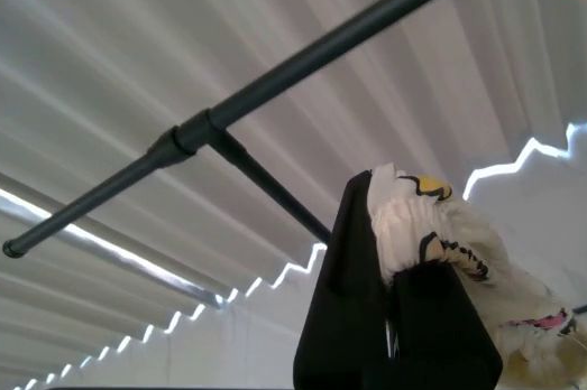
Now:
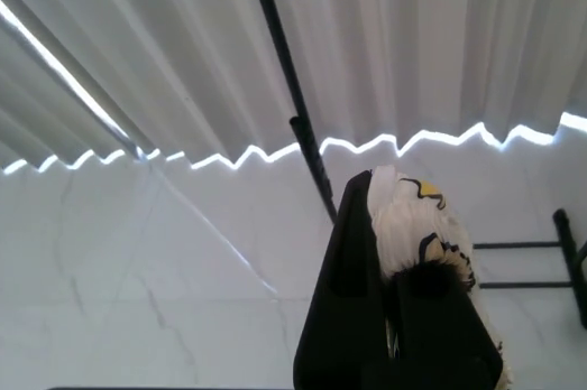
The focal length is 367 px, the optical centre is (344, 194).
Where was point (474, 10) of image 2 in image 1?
[477, 45]
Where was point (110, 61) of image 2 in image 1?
[164, 235]
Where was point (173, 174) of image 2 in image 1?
[255, 305]
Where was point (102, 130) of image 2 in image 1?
[179, 295]
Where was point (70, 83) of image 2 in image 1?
[140, 266]
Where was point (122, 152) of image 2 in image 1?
[203, 306]
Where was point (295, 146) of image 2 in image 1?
hidden
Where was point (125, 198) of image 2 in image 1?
[220, 348]
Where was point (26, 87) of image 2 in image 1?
[108, 283]
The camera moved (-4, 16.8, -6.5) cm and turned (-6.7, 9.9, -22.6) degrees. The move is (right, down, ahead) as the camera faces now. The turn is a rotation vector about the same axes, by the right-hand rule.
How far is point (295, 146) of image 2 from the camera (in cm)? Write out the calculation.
Same point in image 1: hidden, so can't triangulate
Estimated depth ≈ 160.3 cm
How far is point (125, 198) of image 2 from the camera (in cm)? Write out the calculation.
Same point in image 1: (220, 348)
Lens distortion: small
Corrected for the turn = (220, 348) rotated by (6.7, -9.9, 22.6) degrees = (106, 238)
Disparity in y = 238 − 198 = 40 px
Pixels from centre = 238 − 194 = 44 px
Depth = (focal length × move down − pixels from centre × move ahead) / disparity = (367 × 16.8 − 44 × (-6.5)) / 40 = (6165.6 − (-286)) / 40 = 6451.6 / 40 = 161.3 cm
